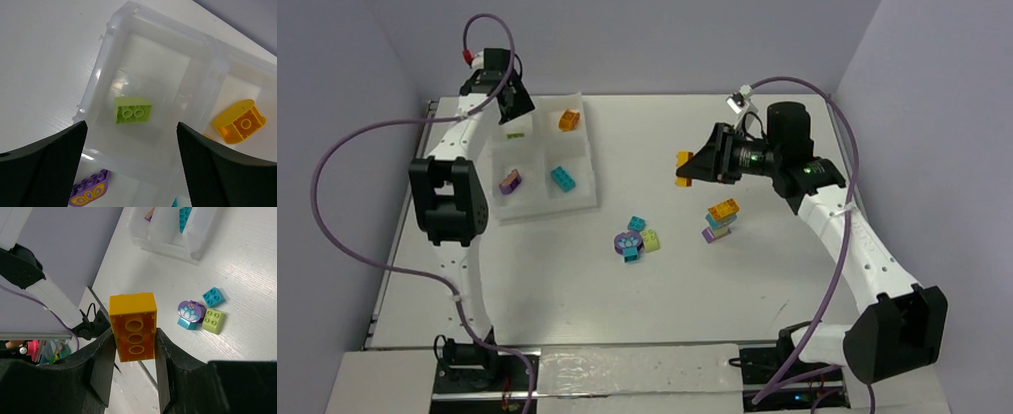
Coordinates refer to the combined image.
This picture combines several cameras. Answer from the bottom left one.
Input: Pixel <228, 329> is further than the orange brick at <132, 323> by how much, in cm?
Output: About 21.6 centimeters.
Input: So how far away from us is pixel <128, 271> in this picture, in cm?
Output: About 61.6 centimeters.
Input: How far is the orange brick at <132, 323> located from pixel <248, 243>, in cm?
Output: About 32.8 centimeters.
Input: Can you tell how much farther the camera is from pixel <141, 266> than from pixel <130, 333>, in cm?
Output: About 43.6 centimeters.
